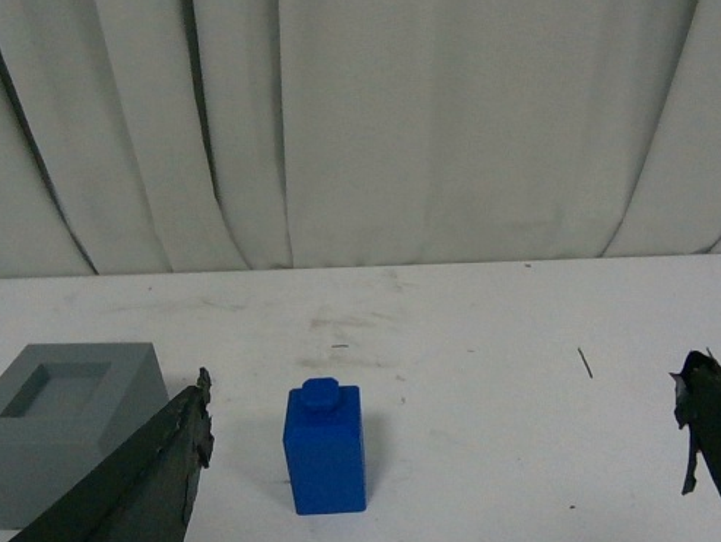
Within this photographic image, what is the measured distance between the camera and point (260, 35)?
18.28 inches

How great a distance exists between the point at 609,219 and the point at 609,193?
34mm

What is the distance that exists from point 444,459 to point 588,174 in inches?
12.18

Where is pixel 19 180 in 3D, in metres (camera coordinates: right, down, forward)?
(-0.316, -0.084, 0.541)

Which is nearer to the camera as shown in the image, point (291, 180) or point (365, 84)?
point (365, 84)

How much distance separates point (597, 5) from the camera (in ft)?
1.476

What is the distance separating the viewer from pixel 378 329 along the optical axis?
1.743 feet

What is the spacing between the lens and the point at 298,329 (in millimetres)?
536

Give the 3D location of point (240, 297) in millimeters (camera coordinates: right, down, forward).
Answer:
(-120, 26, 584)

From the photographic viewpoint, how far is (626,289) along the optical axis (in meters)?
0.569

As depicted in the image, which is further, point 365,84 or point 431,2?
point 365,84

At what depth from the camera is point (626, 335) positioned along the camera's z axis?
1.675 feet

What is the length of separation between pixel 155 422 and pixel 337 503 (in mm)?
303

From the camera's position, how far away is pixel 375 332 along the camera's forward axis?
20.84 inches

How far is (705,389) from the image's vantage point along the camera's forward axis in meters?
0.093

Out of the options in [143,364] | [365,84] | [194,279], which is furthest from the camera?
[194,279]

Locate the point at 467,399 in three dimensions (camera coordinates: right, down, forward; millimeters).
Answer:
(84, 100, 452)

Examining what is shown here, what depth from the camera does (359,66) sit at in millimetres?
479

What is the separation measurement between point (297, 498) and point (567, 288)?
13.68 inches

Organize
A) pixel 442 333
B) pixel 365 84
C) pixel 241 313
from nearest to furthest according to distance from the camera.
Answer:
pixel 365 84, pixel 442 333, pixel 241 313

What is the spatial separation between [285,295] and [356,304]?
0.074 meters

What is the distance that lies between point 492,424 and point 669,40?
34.9 cm

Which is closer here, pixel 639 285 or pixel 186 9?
pixel 186 9
